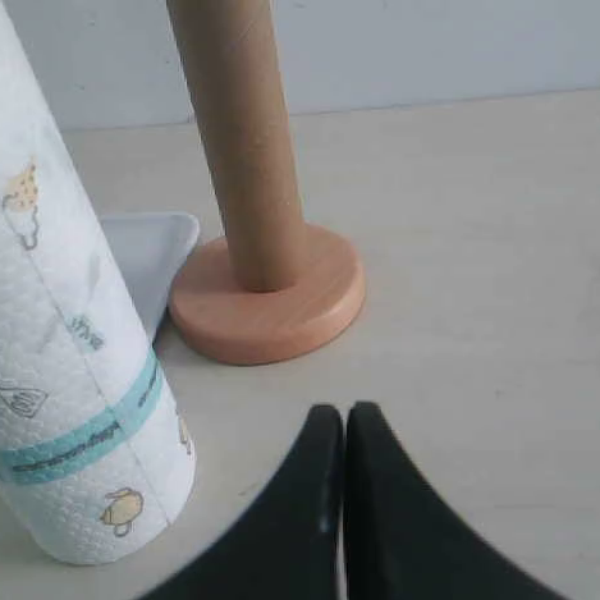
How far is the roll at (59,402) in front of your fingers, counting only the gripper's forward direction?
11 centimetres
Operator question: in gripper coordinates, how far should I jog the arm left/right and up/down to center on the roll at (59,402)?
left: 11 centimetres / down: 5 centimetres
